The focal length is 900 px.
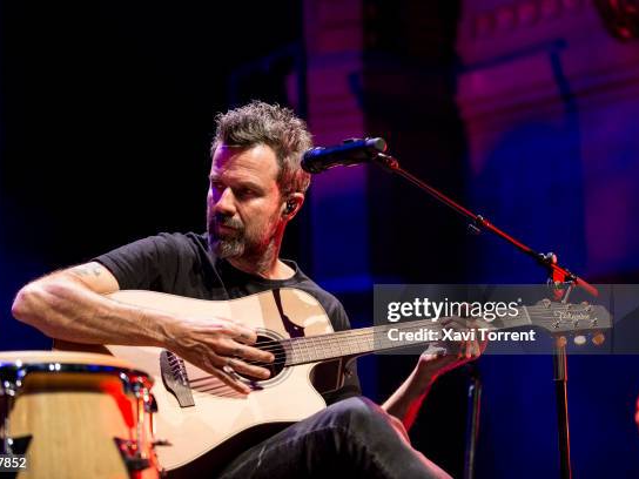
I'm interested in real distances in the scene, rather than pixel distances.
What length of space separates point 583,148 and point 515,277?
2.74 ft

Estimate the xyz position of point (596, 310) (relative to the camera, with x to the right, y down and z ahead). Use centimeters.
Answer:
(94, 24, 308)

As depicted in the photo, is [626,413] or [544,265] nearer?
[544,265]

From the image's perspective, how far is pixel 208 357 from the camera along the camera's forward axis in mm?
2795

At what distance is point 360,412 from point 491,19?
139 inches

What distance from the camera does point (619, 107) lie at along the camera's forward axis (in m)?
4.96

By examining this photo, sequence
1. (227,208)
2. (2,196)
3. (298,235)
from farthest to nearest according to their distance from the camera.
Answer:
(298,235), (2,196), (227,208)

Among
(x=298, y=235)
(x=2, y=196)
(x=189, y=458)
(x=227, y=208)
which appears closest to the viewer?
(x=189, y=458)

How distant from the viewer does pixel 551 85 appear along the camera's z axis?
5.15 meters

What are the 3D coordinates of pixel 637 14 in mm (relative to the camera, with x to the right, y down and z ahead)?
(1597, -1131, 4566)

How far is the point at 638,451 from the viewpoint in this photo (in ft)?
15.4

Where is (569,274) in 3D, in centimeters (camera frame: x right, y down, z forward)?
(81, 11, 294)

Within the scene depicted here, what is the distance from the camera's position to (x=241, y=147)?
11.1ft

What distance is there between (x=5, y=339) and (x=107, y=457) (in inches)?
101

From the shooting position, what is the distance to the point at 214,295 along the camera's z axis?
316cm

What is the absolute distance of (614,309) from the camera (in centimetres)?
423

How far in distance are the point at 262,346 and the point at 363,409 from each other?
66 centimetres

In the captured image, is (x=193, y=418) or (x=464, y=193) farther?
(x=464, y=193)

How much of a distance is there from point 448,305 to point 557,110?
64.6 inches

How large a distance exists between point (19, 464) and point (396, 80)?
12.3 feet

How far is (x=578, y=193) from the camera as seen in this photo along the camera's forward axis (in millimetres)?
5064

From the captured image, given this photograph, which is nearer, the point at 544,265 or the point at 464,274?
the point at 544,265

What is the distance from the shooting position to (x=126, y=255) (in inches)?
119
